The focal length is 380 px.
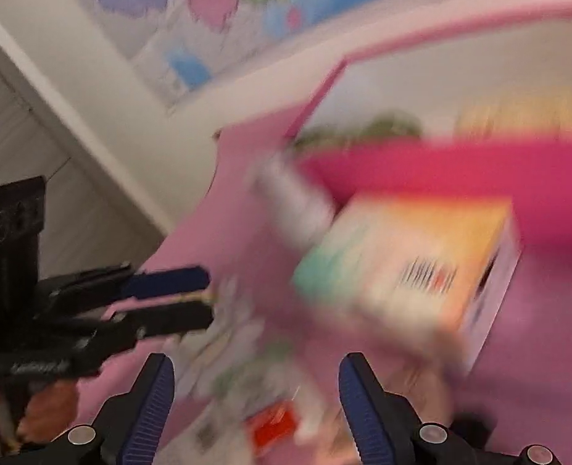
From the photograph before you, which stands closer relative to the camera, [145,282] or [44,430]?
[44,430]

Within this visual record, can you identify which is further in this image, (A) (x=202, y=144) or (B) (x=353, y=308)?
(A) (x=202, y=144)

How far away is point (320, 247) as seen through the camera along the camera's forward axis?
0.848 ft

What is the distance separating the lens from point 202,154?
3.047 feet

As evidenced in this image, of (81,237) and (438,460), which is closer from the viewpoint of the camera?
(438,460)

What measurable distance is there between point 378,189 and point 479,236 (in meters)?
0.09

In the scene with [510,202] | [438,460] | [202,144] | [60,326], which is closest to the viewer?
[438,460]

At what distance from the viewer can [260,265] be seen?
0.38m

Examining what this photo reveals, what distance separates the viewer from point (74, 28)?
79.0cm

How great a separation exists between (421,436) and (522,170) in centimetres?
15.9

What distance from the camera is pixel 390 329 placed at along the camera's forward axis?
21.1cm

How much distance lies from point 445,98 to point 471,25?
0.10 meters

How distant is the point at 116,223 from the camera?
1.47 m

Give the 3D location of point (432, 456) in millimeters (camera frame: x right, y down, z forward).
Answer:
(32, 47, 66)

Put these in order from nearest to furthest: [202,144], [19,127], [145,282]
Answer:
[145,282] < [202,144] < [19,127]

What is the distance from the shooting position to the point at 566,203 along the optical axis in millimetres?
166

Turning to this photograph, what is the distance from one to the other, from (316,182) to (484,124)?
0.445ft

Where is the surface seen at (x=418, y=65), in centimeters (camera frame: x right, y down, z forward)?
(13.6, -17.0, 34.4)

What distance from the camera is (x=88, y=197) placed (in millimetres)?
1399

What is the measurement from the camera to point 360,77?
0.40m

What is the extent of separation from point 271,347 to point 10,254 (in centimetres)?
19.8

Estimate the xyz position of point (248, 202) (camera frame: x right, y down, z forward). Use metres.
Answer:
(-0.051, -0.040, 0.517)

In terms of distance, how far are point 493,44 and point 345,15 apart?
187 mm
